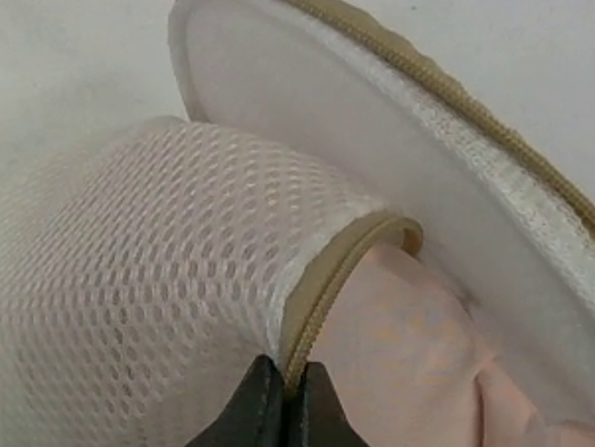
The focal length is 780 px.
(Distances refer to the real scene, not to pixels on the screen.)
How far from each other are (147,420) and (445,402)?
0.212 feet

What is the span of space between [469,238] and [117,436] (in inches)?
3.45

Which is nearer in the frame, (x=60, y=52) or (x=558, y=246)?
(x=558, y=246)

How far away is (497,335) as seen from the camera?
0.162m

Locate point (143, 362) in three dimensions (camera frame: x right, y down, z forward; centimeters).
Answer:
(-3.1, 2.8, 15.6)

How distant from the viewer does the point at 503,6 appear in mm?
527

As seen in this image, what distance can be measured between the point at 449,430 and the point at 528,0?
453 mm

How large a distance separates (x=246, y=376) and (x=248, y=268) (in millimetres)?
20

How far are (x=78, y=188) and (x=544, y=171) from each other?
0.351ft

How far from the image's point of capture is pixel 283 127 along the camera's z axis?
17.4cm

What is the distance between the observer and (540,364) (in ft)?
0.510

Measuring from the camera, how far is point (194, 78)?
0.618 ft

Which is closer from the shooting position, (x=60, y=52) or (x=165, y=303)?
(x=165, y=303)

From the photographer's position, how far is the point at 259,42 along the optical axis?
0.163m

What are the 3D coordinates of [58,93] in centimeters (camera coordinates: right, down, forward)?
(-9.2, -4.9, 30.5)

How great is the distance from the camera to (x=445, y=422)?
16.9 centimetres

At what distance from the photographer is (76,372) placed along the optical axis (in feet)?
0.560

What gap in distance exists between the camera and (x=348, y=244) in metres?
0.136

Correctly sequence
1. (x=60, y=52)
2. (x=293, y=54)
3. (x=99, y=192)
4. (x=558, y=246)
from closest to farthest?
(x=558, y=246) → (x=293, y=54) → (x=99, y=192) → (x=60, y=52)

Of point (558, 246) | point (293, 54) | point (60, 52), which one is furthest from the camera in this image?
point (60, 52)

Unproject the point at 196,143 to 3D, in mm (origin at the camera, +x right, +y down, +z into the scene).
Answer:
(-22, -17, 169)

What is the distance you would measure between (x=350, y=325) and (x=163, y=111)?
201mm

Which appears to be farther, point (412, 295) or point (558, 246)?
point (412, 295)
